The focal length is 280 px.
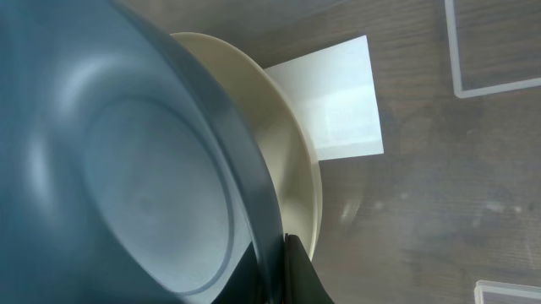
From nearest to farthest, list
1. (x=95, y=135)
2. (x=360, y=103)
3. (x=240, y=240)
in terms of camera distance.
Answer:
1. (x=240, y=240)
2. (x=95, y=135)
3. (x=360, y=103)

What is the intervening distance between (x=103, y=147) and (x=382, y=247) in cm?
17.8

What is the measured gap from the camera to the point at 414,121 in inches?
6.18

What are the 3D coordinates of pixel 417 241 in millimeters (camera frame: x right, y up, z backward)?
(90, -55, -165)

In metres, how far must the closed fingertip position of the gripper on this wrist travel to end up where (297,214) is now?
0.078

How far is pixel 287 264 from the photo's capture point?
7.4 centimetres

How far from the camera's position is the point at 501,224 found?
0.468 ft

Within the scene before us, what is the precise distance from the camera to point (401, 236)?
0.169 metres

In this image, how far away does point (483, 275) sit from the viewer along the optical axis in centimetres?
14.9

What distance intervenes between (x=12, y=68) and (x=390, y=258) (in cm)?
23.5

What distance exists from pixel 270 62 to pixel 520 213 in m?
0.170

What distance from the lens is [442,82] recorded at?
14.8 cm

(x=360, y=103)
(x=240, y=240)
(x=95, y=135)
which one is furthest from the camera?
(x=360, y=103)

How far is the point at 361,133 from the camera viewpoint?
0.173m

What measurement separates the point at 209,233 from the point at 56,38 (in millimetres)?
115

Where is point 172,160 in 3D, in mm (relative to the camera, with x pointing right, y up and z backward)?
(-47, -4, -135)

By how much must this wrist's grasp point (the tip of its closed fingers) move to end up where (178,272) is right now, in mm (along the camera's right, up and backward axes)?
(-48, -31, -54)

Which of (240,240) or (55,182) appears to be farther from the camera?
(55,182)

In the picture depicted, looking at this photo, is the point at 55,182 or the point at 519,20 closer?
the point at 519,20

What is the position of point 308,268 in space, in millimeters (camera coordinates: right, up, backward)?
(11, -31, -71)

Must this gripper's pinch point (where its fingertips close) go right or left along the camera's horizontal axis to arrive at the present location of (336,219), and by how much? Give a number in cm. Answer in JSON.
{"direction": "right", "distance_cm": 4.7}

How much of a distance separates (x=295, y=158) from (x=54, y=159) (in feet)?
0.462

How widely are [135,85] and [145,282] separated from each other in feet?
0.364

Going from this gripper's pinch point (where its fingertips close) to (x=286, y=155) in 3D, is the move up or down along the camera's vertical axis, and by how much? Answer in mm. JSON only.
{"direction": "up", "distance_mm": 32}

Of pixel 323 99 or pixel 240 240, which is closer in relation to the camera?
pixel 240 240

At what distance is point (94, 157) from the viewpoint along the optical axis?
0.154 meters

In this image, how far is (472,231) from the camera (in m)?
0.149
